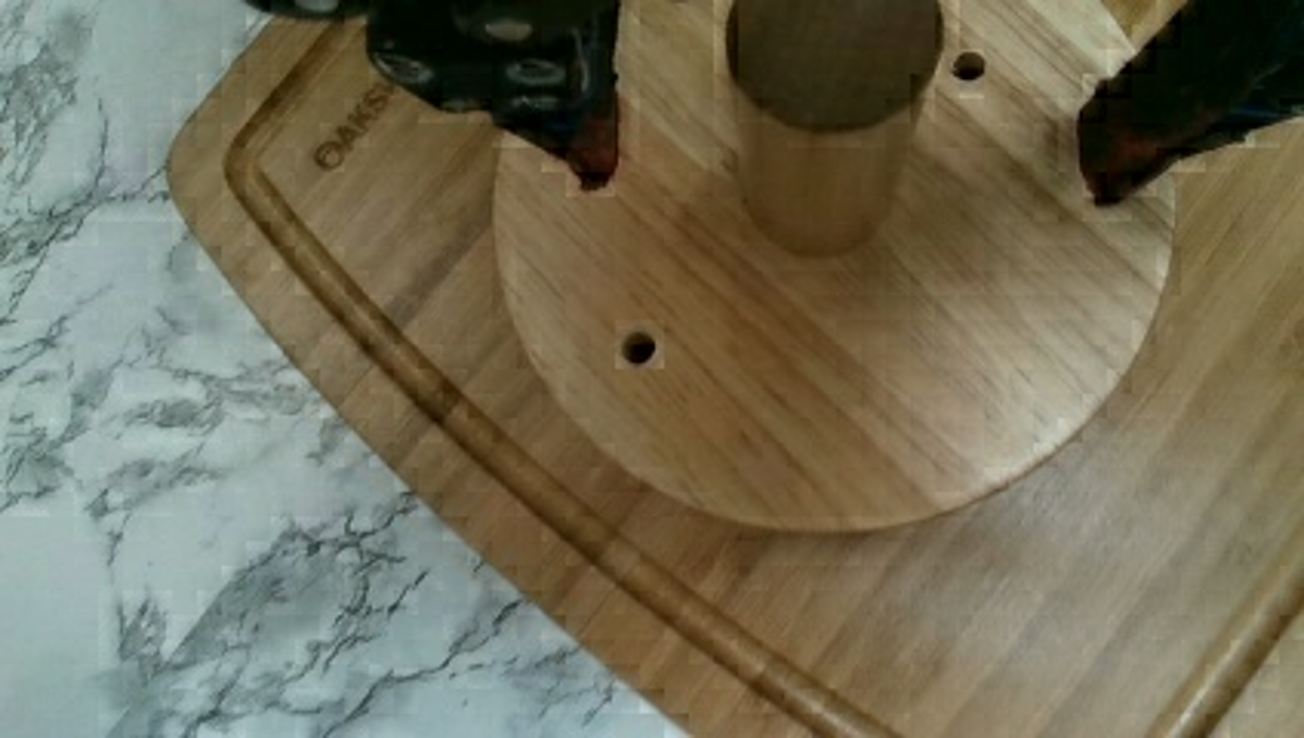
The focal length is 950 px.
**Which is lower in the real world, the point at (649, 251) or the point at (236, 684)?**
The point at (236, 684) is lower.

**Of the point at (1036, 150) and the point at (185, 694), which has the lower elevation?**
It's the point at (185, 694).

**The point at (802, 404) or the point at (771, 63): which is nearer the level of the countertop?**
The point at (802, 404) is lower.

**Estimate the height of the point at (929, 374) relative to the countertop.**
Its height is 3.8 cm.

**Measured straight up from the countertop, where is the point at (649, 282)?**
Its height is 4.0 cm.

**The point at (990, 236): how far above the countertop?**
Its height is 3.7 cm.

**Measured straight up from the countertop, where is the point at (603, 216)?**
It's 4.0 cm up.

